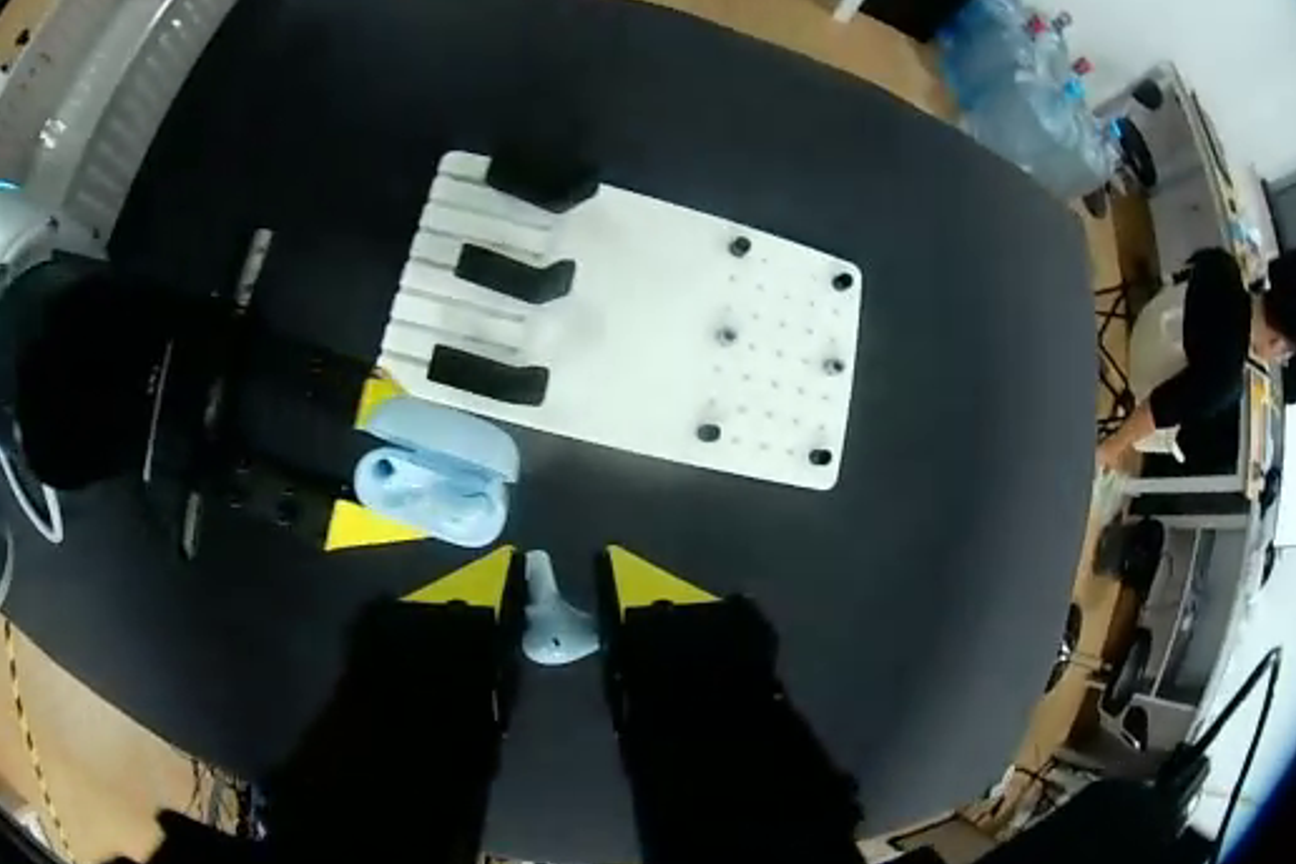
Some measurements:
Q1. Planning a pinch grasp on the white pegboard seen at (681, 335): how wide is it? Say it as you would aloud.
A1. six inches

